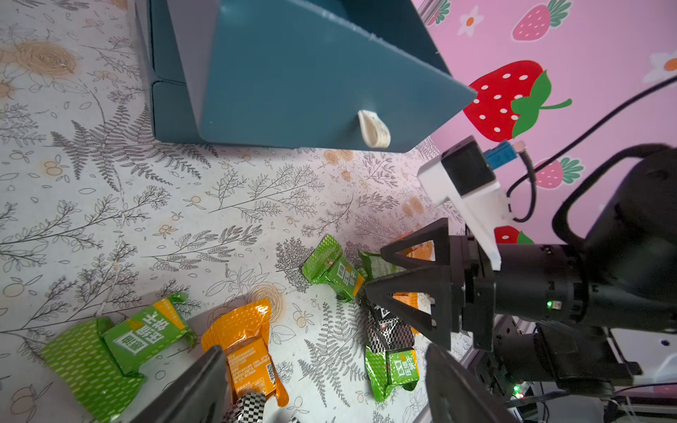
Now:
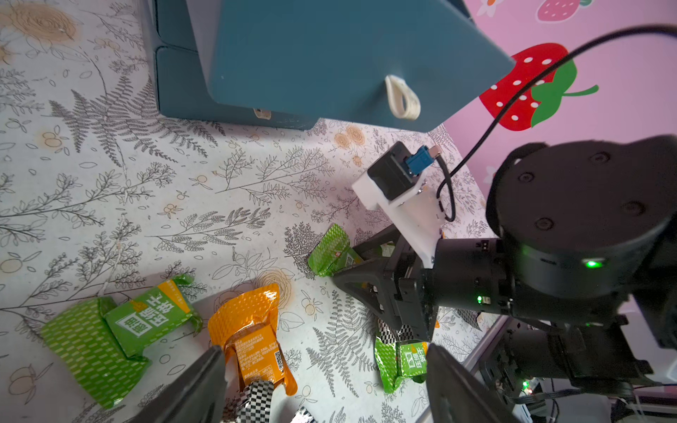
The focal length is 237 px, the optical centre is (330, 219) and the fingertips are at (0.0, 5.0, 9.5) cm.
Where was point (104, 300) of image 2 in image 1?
[102, 320]
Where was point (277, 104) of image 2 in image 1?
[261, 140]
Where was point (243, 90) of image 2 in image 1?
[229, 131]
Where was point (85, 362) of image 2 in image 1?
[84, 380]
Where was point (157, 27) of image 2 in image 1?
[153, 64]
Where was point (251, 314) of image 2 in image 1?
[243, 328]
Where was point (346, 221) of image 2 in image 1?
[336, 234]
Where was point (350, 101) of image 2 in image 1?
[326, 132]
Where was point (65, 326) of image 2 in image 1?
[65, 346]
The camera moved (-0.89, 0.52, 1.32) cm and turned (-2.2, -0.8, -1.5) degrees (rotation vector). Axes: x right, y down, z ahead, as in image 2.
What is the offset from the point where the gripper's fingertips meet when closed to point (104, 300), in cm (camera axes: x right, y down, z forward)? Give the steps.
Match in image 1: (102, 320)
Lens distortion: small
Without the rotation = (102, 320) rotated by (2.2, 0.8, 1.5) degrees = (109, 302)
Parallax in x = 109 − 104 = 5 px, too small to triangulate
Depth ≈ 16.0 cm
Right of the camera ≈ -15.2 cm
Down from the camera ≈ 5.1 cm
From the fingertips = (right, down, depth) − fingertips = (-15.2, 5.1, 16.0) − (0.0, 5.0, 9.5) = (-15.2, 0.1, 6.5) cm
Is that point where the fingertips would close? no
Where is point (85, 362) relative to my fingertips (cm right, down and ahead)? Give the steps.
Match in image 1: (84, 380)
Lens distortion: small
Without the rotation = (84, 380) rotated by (2.2, 0.8, 1.5) degrees = (93, 359)
Parallax in x = 93 − 85 = 8 px, too small to triangulate
Depth ≈ 14.0 cm
Right of the camera ≈ -14.5 cm
Down from the camera ≈ 7.9 cm
From the fingertips = (right, down, depth) − fingertips = (-14.5, 7.9, 14.0) − (0.0, 5.0, 9.5) = (-14.5, 2.9, 4.5) cm
Is that point where the fingertips would close? no
